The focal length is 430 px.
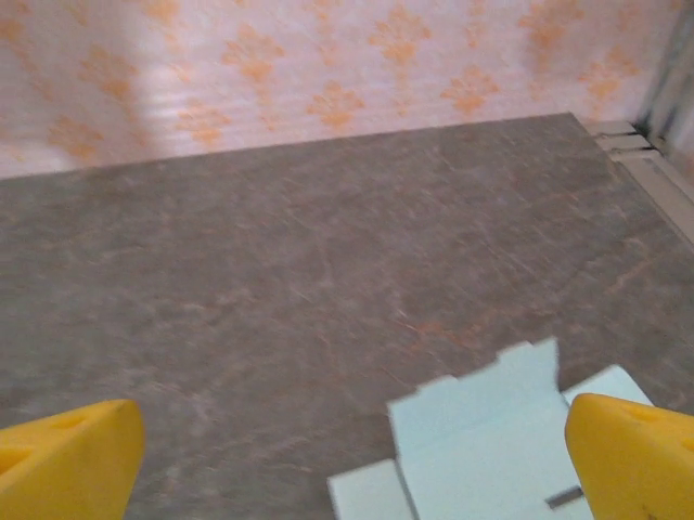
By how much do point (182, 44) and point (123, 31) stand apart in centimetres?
5.2

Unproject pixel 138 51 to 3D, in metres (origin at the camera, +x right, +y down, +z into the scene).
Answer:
(-0.202, -0.195, 0.399)

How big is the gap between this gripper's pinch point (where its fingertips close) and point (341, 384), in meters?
0.179

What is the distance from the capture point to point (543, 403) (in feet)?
0.778

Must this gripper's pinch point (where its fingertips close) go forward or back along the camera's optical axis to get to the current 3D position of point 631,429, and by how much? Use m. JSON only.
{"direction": "back", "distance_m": 0.020}

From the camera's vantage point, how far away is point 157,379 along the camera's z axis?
0.281 metres

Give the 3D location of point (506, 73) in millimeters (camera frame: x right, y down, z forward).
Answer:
(159, -187, 430)

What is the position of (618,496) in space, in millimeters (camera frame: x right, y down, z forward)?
(49, 44, 77)

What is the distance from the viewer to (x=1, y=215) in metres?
0.433

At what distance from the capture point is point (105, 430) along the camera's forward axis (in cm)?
8.1

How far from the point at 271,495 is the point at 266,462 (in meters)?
0.018

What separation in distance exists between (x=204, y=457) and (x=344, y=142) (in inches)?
13.25

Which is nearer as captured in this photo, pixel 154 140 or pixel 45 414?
pixel 45 414

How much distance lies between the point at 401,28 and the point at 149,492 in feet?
1.357

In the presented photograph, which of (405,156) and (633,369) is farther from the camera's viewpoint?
(405,156)

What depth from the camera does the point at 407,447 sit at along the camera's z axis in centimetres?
22.2

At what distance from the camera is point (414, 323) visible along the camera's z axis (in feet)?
0.959

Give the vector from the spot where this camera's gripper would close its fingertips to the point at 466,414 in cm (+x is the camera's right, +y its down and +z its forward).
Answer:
(6.0, 4.8, 12.9)

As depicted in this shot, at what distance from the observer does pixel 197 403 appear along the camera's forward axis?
0.266 metres

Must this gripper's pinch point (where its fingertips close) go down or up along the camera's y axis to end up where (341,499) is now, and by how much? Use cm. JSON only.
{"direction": "down", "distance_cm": 9.1}

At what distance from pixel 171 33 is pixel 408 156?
25.1 cm

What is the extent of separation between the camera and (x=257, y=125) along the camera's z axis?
45.7 cm

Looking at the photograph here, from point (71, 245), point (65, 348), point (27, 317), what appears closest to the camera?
point (65, 348)

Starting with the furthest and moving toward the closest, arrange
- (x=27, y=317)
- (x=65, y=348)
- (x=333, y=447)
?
(x=27, y=317) > (x=65, y=348) > (x=333, y=447)

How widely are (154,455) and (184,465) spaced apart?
2.1 cm

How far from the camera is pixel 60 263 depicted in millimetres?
371
